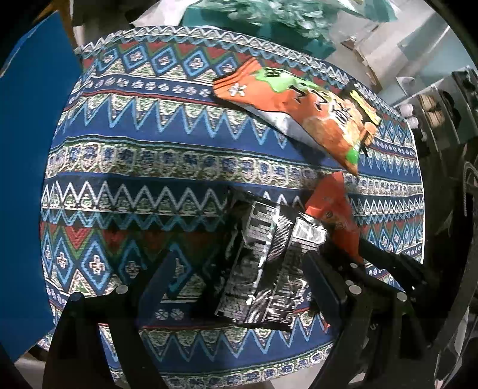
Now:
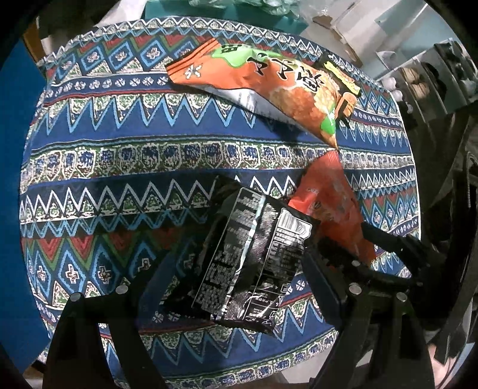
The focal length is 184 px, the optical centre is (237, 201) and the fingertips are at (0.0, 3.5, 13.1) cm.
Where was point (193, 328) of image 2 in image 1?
[211, 327]
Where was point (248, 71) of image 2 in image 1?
[287, 98]
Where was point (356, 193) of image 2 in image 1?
[367, 217]
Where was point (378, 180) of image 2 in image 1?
[388, 207]
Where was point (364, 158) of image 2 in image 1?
[378, 185]
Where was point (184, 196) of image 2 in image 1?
[219, 205]
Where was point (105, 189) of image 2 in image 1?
[143, 189]
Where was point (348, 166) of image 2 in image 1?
[363, 192]
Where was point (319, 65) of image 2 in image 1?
[346, 94]
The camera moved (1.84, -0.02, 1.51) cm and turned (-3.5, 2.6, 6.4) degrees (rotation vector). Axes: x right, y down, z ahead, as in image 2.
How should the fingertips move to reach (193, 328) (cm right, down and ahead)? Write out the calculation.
Same point in image 1: (211, 327)
Lens distortion: too large to triangulate
Estimated depth ≈ 11.9 cm
Right of the camera ≈ -3.6 cm
Down from the camera ≈ 10.2 cm
From the fingertips = (right, down, depth) − fingertips = (-3.6, 10.2, 11.9) − (0.0, 3.5, 13.1) = (-3.6, 6.7, -1.2) cm
Between the fingers? no
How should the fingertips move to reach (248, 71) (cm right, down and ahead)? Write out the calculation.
Same point in image 1: (287, 98)
Lens distortion: too large to triangulate
Estimated depth ≈ 12.1 cm
Right of the camera ≈ 0.8 cm
Down from the camera ≈ -10.4 cm
From the fingertips = (right, down, depth) − fingertips = (0.8, -10.4, 12.1) − (0.0, 3.5, 13.1) = (0.8, -13.9, -1.0) cm
Between the fingers? no
